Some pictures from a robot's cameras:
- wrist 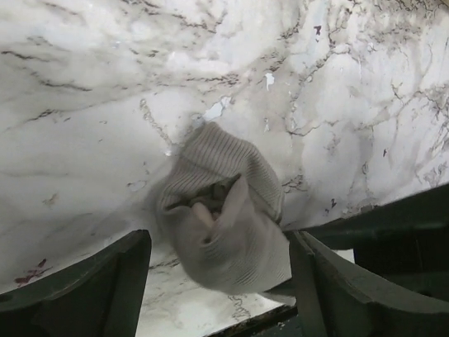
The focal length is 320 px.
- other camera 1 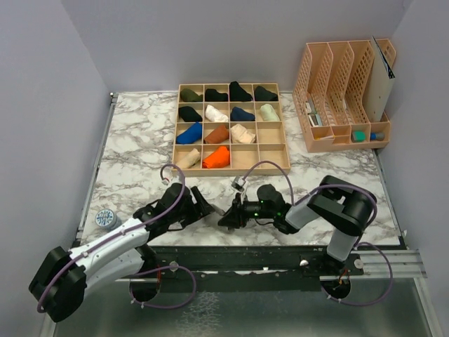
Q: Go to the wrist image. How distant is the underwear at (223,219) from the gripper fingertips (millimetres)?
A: 9
